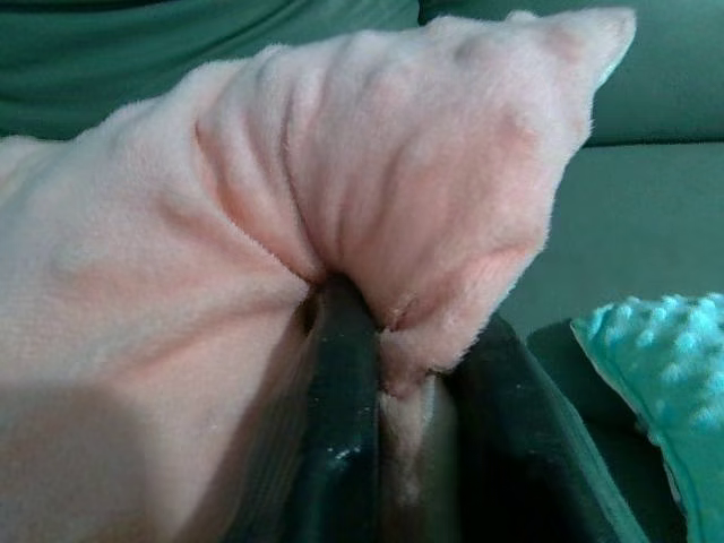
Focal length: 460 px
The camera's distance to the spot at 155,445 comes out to 7.7 centimetres.
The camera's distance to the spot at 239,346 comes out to 9.0 centimetres.
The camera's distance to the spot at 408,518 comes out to 6.6 centimetres.
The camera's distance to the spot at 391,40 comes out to 9.7 centimetres.
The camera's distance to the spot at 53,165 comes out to 9.8 centimetres.
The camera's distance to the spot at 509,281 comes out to 6.9 centimetres.
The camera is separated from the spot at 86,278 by 8.2 centimetres.
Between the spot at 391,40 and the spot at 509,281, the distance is 6.0 centimetres.
